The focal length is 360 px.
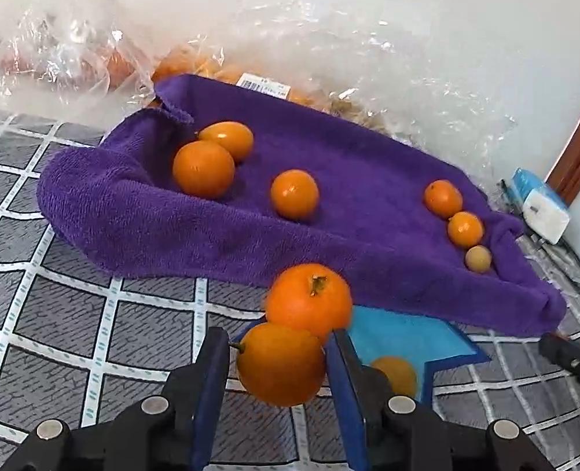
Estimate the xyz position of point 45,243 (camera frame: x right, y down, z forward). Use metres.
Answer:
(-0.124, 0.003, 0.150)

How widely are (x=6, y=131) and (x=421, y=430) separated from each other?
29.5 cm

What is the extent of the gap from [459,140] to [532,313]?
30.4cm

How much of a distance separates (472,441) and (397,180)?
32.2 centimetres

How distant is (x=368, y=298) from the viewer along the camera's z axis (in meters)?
0.201

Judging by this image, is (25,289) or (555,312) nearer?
(25,289)

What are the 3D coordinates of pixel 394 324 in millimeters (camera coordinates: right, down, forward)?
(63, 53, 204)

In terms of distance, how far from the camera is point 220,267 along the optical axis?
0.578 ft

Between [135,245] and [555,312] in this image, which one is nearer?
[135,245]

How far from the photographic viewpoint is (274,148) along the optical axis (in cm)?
31.1

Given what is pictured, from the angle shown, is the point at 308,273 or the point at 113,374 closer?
the point at 113,374

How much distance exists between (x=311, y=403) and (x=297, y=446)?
2.3 centimetres

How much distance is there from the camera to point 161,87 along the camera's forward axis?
0.893 ft

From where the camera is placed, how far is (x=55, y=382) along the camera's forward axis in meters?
0.107

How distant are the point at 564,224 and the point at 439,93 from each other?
290 mm

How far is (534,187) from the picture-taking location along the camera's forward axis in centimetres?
46.4

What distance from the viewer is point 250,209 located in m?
0.229

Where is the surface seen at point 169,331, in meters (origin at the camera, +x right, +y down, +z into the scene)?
(-0.054, 0.043, 0.148)

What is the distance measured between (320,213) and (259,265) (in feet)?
0.300

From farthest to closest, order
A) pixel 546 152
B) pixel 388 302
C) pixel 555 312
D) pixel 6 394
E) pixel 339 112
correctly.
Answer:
pixel 546 152, pixel 339 112, pixel 555 312, pixel 388 302, pixel 6 394

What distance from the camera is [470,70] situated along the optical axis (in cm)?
47.3

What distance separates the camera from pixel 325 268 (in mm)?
170

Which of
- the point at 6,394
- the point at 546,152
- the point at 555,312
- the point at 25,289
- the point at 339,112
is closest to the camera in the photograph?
the point at 6,394
